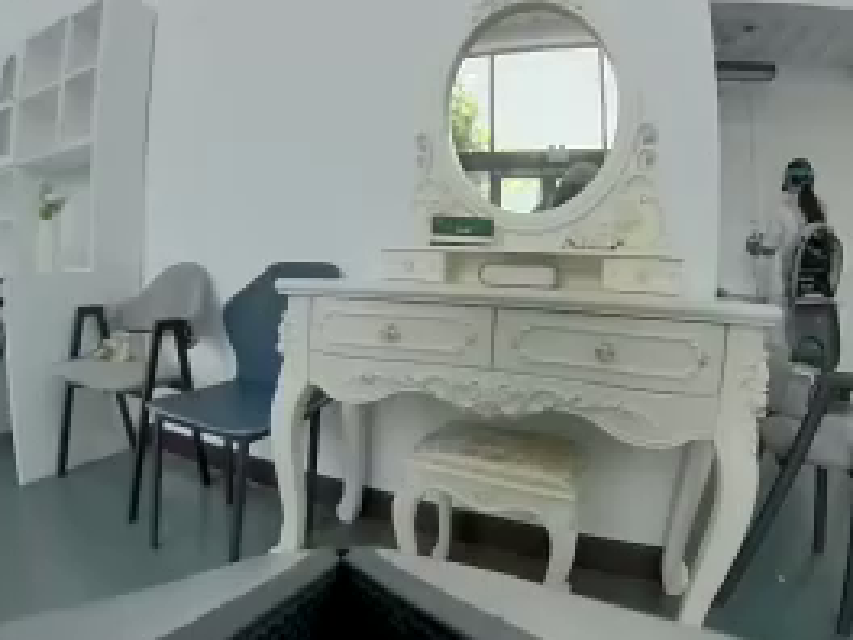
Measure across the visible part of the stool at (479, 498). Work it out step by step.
Actual size ~ 28.1 cm
Opposite edges: (404, 485), (576, 515)
Size in pixels = sqrt((576 - 404)**2 + (515 - 485)**2) = 175 px
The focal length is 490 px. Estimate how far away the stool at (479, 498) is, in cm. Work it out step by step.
Depth = focal length * actual size / size in pixels = 490 * 28.1 / 175 = 78.7 cm
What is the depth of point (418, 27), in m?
0.999
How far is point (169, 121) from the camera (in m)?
1.354
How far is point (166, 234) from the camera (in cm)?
138.0
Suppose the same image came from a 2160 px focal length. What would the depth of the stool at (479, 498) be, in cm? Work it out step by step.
Depth = focal length * actual size / size in pixels = 2160 * 28.1 / 175 = 346.8 cm
